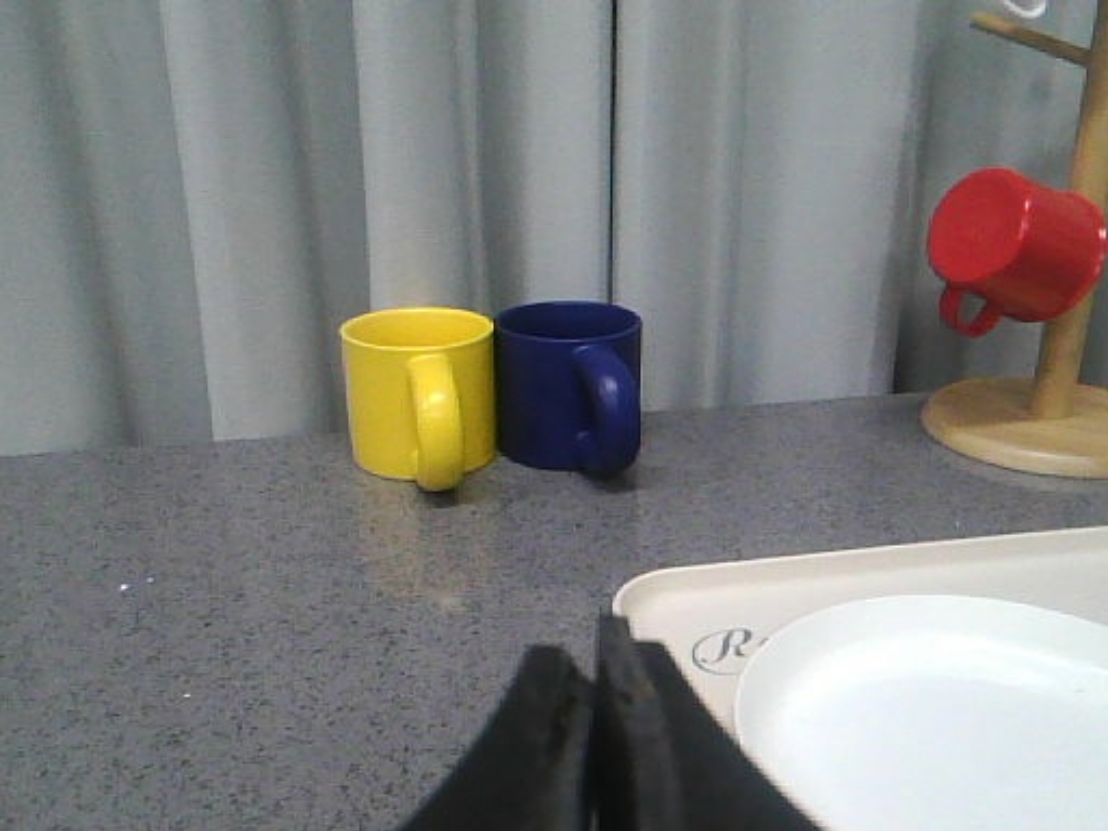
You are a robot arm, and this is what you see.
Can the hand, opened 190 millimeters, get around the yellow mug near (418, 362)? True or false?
True.
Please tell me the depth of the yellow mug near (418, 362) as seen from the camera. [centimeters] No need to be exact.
Approximately 58 centimeters.
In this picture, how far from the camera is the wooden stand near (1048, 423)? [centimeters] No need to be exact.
Approximately 66 centimeters.
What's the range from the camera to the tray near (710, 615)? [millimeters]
Approximately 475 millimeters.
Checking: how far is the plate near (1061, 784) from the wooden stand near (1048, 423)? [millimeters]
Approximately 344 millimeters.
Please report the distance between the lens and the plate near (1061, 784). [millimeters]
Approximately 370 millimeters.
